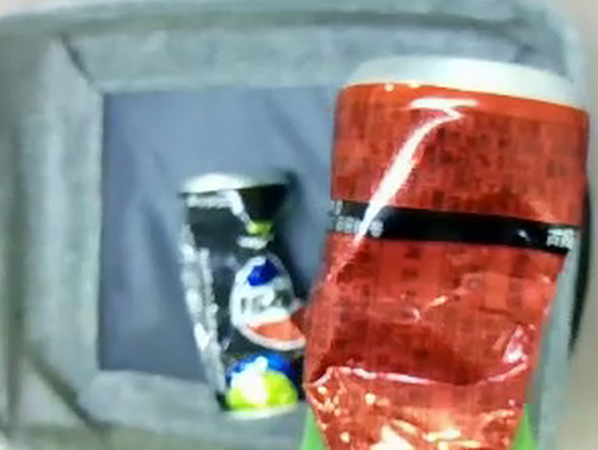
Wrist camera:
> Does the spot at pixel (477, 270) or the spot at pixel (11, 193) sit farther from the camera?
spot at pixel (11, 193)
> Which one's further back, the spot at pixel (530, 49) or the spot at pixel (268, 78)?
spot at pixel (268, 78)
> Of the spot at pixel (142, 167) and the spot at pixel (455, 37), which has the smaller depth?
spot at pixel (455, 37)
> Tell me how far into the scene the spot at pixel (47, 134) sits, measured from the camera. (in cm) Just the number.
39.6
